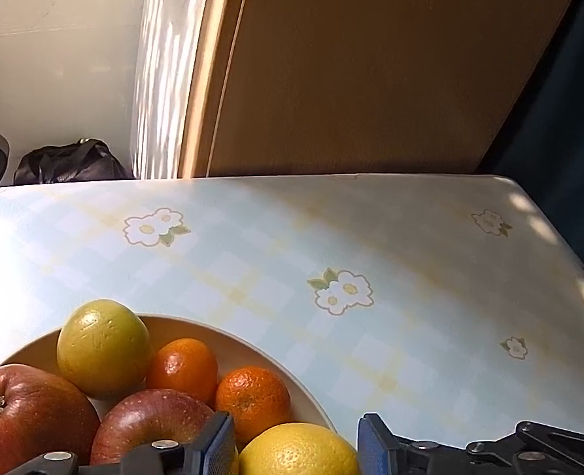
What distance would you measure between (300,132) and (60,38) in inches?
26.30

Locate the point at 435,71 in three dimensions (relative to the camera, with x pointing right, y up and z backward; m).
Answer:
(0.126, 0.151, -0.408)

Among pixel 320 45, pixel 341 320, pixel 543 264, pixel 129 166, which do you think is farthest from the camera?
pixel 129 166

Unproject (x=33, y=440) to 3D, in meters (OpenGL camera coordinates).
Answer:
(-0.100, -0.074, -0.156)

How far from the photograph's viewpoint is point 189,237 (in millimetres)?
331

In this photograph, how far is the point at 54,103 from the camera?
0.903 meters

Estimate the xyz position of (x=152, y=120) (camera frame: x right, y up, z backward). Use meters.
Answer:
(-0.213, 0.185, -0.719)

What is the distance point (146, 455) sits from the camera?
0.093 meters

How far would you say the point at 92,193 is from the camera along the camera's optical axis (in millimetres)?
342

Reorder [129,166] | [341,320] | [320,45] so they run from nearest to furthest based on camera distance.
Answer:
1. [341,320]
2. [320,45]
3. [129,166]

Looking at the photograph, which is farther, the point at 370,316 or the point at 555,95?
the point at 555,95

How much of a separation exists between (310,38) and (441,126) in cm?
17.8

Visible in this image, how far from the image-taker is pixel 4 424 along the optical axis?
0.503 feet

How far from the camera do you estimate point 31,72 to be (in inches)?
32.75

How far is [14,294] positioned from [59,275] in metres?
0.032

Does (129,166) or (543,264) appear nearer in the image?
(543,264)

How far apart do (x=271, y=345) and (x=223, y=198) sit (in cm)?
13.3

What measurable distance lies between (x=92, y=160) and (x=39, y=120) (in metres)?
0.154

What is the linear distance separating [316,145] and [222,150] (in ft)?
0.277

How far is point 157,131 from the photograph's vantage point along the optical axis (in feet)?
2.180

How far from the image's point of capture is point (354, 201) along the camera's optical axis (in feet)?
1.342

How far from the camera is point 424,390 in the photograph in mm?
286

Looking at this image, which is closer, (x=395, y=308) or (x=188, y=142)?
(x=395, y=308)
